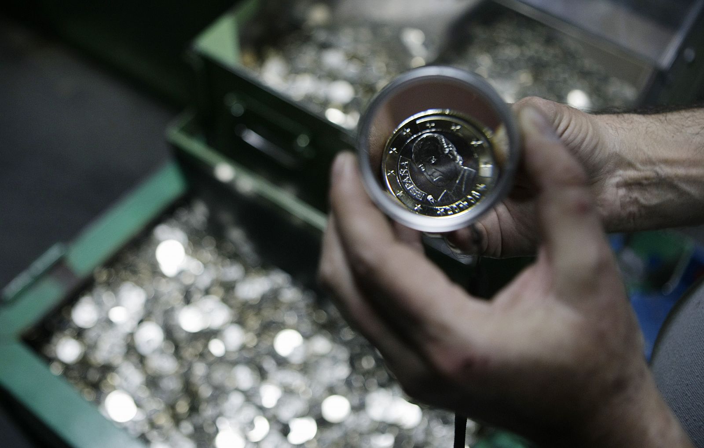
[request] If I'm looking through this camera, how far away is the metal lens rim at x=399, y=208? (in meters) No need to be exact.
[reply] The metal lens rim at x=399, y=208 sits about 0.28 meters away.
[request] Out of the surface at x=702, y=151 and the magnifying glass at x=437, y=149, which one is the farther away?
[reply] Farther: the surface at x=702, y=151
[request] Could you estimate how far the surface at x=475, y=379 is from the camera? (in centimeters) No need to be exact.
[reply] About 26 centimeters from the camera.
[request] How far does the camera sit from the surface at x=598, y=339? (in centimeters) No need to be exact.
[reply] Around 26 centimeters.
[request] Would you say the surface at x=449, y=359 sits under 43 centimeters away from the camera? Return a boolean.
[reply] true
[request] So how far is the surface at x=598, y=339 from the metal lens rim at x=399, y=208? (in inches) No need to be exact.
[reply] Roughly 3 inches in a straight line.
